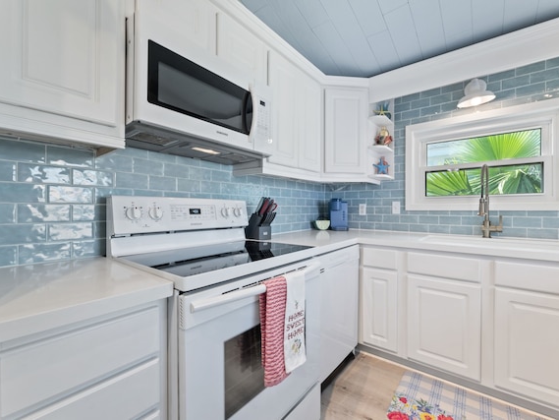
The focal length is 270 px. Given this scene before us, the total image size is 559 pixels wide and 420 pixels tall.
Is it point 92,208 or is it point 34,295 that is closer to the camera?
point 34,295

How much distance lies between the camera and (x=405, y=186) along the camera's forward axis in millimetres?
2437

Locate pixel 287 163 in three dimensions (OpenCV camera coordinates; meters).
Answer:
(0.06, -0.33, 1.93)

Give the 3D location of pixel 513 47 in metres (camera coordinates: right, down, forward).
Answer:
(1.60, -1.11, 1.80)

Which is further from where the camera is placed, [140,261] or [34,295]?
[140,261]

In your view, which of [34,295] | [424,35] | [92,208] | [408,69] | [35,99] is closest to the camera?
[34,295]

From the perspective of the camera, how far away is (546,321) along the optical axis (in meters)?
1.40

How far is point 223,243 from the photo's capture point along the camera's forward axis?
5.51 feet

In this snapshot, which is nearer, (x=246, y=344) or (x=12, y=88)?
(x=12, y=88)

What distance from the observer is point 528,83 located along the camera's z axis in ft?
6.18

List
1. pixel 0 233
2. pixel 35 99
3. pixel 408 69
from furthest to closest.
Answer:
pixel 408 69 > pixel 0 233 > pixel 35 99

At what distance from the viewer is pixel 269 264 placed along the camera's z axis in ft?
3.84

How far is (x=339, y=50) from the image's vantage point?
2.06 meters

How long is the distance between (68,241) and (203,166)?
0.79 m

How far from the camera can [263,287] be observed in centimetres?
107

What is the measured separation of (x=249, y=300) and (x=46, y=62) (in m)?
1.04

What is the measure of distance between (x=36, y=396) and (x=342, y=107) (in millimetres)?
2430

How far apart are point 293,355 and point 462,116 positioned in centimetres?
222

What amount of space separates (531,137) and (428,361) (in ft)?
5.88

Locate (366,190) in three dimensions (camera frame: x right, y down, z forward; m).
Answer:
(0.87, -0.19, 2.65)

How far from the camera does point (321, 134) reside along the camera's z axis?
2.32 m

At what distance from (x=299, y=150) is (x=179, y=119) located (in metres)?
1.06

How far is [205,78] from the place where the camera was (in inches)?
50.2
